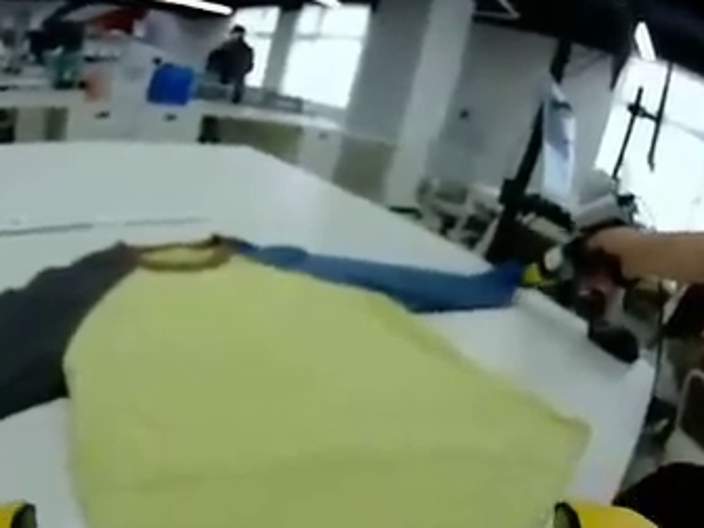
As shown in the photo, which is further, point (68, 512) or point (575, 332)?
point (575, 332)

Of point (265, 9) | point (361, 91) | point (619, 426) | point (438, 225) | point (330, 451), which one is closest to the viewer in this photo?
point (330, 451)

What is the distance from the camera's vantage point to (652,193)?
309.1cm

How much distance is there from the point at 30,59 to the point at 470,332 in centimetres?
601.5

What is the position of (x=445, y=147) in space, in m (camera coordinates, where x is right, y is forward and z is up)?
(1.026, 4.663, 1.271)

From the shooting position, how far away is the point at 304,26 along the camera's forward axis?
204.82 inches

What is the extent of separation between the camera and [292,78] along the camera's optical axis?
5339 mm

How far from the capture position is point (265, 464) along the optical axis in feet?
0.748

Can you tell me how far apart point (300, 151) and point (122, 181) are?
8.057 ft

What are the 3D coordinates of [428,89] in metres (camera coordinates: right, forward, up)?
(0.761, 3.998, 1.680)

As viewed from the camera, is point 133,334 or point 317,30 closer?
point 133,334

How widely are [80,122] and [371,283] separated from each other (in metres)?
2.215

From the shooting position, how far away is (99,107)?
2.029 meters

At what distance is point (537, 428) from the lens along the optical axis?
1.100 ft

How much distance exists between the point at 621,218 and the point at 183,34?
6422 mm

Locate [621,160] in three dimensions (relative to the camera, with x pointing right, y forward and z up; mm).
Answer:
(1166, 1629, 477)

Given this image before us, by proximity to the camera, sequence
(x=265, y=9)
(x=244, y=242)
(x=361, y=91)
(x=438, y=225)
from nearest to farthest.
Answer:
(x=244, y=242) < (x=438, y=225) < (x=361, y=91) < (x=265, y=9)

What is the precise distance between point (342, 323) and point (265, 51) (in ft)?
19.864

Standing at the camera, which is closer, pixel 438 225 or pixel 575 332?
pixel 575 332

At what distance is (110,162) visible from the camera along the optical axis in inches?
30.45

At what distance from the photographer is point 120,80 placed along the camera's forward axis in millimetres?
2073

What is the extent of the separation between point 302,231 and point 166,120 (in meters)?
2.108

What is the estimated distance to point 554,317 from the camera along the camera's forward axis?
0.626 metres
